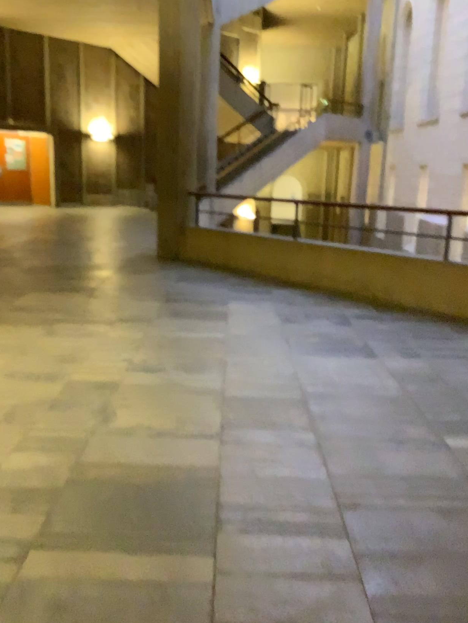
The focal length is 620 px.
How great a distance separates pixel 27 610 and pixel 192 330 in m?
3.06

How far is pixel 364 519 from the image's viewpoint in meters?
2.24

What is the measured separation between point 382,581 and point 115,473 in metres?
1.11

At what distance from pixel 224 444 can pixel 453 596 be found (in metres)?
1.18

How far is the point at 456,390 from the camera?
3.67 m

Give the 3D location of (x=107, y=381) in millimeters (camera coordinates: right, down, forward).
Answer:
(-725, 404, 3508)

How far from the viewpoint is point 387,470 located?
8.57 ft

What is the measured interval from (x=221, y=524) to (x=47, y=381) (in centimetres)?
171

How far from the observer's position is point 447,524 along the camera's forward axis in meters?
2.24

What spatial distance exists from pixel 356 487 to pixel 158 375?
60.5 inches

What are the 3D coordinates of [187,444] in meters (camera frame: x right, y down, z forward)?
(-0.21, 0.60, 2.77)

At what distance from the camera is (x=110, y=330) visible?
4.56 metres

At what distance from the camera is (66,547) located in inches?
78.5

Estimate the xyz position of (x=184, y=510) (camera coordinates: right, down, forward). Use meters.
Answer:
(-0.18, 0.72, 2.23)

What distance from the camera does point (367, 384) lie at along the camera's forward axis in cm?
368

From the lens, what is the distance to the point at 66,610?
1.71 m

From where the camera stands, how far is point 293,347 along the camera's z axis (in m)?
4.37
